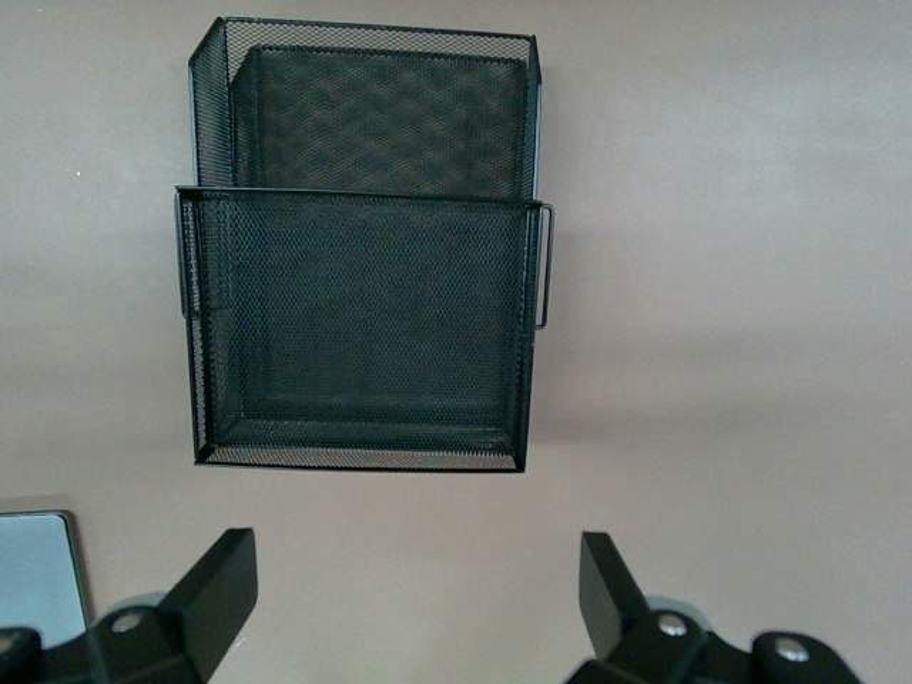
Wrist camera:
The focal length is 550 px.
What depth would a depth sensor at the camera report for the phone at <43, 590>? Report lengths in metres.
About 0.577 meters.
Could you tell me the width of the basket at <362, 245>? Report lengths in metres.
The basket at <362, 245>: about 0.260 meters.
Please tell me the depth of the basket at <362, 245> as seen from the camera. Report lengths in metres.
The depth is 0.518 meters.
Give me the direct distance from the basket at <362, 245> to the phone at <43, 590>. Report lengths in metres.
It's about 0.499 meters.
